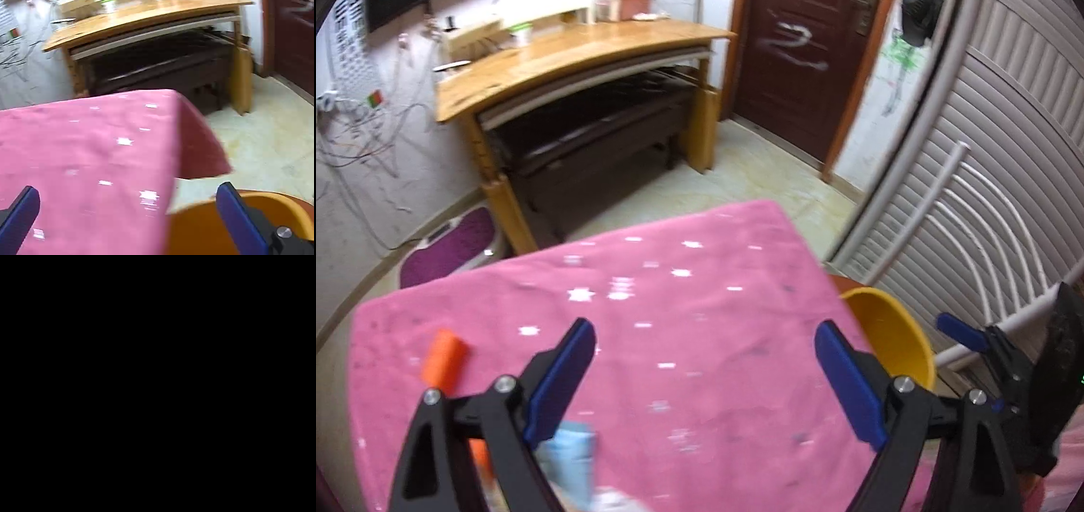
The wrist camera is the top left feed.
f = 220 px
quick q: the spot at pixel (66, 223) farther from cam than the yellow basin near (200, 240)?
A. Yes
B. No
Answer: B
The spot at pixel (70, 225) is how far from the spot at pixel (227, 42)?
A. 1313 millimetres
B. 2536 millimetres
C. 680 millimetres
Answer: A
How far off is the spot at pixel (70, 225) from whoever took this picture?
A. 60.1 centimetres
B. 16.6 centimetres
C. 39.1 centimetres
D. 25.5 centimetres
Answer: B
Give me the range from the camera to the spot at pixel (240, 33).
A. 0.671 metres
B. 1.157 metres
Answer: B
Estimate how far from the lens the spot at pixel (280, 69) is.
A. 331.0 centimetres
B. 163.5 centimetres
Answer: B
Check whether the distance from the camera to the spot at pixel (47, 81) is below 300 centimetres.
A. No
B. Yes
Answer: B
